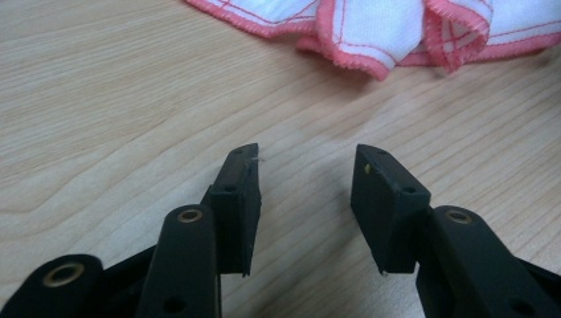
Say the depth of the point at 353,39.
It's 0.110 m away.
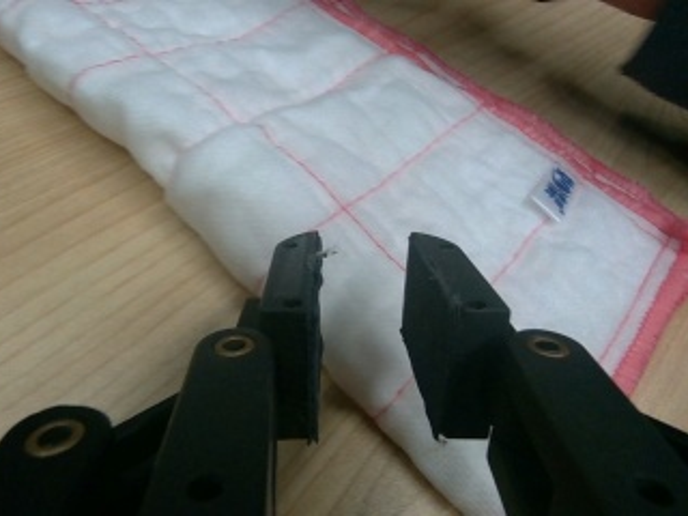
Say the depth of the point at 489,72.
It's 0.220 m away.
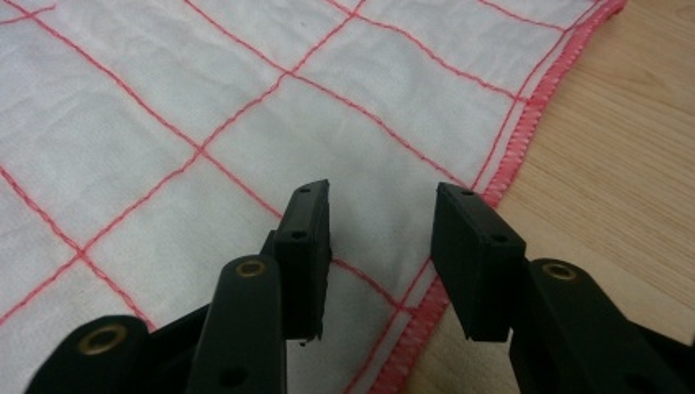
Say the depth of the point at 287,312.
It's 0.072 m away.
